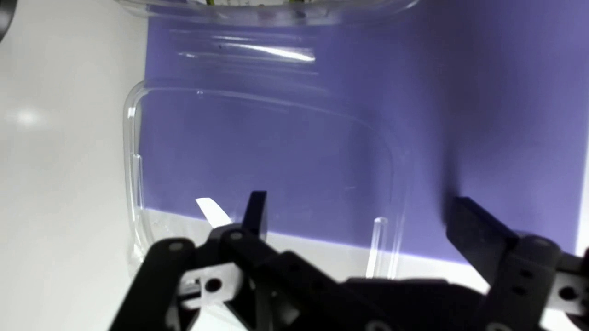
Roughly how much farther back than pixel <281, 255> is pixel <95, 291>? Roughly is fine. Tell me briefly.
Taking pixel <281, 255> as the reference, pixel <95, 291> is farther away by 18 cm.
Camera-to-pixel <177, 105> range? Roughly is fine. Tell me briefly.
Pixel <177, 105> sits 24 cm from the camera.
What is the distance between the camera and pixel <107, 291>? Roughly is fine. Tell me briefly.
Measured from the camera, pixel <107, 291> is 27 cm away.
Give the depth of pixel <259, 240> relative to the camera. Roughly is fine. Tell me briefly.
The distance from the camera to pixel <259, 240> is 11 cm.
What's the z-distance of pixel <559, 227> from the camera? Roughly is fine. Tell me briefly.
In camera coordinates, pixel <559, 227> has a depth of 15 cm.
